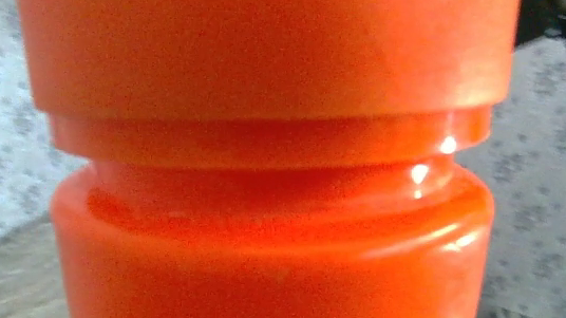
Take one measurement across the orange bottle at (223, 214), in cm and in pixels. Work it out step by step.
Actual size ≈ 5.7 cm
Endpoints: (53, 214), (491, 214)
Size in pixels = 491 - 53 = 438 px
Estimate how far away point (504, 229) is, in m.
0.640
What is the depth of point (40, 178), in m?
0.649
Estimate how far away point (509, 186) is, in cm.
61.5
